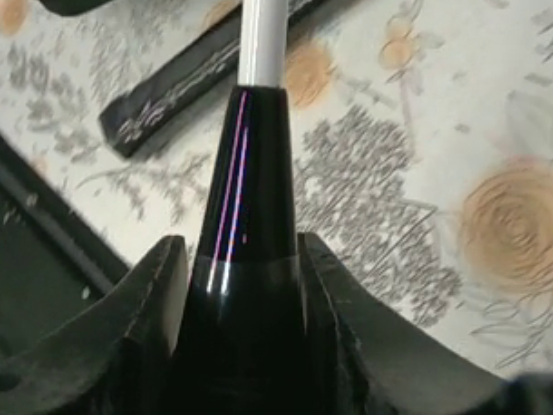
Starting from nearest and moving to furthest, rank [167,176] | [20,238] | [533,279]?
[533,279], [167,176], [20,238]

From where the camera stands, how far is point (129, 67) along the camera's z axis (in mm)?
342

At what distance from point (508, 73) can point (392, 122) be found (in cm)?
4.3

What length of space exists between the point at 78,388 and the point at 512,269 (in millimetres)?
184

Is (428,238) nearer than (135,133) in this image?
Yes

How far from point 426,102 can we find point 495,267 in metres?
0.061

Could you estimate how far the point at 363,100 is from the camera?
0.265 meters

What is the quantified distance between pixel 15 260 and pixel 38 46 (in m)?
0.119

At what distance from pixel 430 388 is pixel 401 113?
0.191 meters

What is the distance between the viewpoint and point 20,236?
0.377 m

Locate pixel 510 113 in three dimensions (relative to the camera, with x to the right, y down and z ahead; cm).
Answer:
(7.6, -3.1, 23.3)

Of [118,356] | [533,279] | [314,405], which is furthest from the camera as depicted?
[533,279]

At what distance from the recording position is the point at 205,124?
1.014 ft

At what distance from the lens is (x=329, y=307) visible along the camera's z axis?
103 millimetres

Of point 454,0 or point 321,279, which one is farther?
point 454,0

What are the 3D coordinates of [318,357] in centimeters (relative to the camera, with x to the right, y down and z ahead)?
(0.6, 2.1, 10.0)

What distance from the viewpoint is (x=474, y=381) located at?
2.98 inches

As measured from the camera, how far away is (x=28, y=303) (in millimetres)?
366

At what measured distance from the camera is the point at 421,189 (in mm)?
248

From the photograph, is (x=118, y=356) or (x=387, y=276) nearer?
(x=118, y=356)

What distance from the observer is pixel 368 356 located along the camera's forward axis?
0.086m

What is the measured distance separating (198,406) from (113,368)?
3.1 centimetres

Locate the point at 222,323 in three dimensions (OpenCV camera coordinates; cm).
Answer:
(-0.8, 1.7, 10.8)
